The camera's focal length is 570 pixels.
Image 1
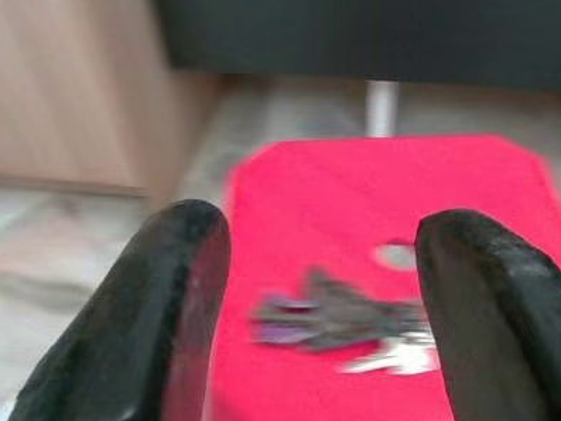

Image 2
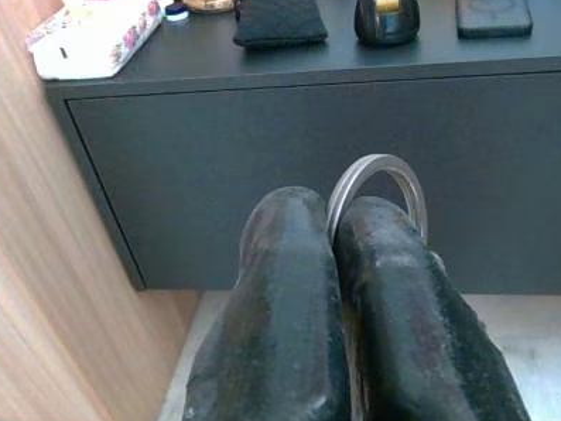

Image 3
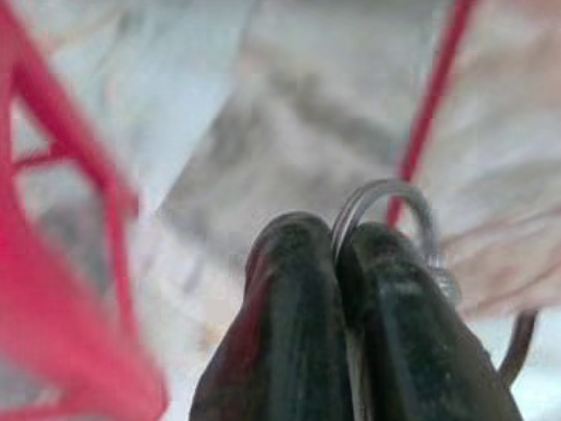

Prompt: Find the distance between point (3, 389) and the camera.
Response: 72.6 centimetres.

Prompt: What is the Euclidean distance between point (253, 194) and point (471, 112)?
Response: 61.9 centimetres.

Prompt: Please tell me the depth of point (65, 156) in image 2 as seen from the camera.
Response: 72.8 centimetres.

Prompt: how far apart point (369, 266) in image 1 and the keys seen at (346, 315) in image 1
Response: 5.1 centimetres.

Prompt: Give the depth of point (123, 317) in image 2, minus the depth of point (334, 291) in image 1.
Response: 46.7 centimetres.

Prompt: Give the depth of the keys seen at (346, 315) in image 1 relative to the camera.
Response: 36.7 centimetres.

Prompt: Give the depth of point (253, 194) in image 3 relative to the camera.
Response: 85.2 centimetres.

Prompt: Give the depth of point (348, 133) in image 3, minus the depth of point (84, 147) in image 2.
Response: 17.5 centimetres.

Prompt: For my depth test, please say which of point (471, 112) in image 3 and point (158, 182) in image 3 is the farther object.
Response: Point (158, 182) in image 3.

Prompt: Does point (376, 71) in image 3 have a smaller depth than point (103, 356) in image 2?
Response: Nope.

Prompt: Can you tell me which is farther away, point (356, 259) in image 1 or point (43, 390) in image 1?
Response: Point (356, 259) in image 1.

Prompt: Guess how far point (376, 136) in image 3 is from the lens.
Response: 89.6 centimetres.

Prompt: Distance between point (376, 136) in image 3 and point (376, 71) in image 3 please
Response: 13.0 centimetres.

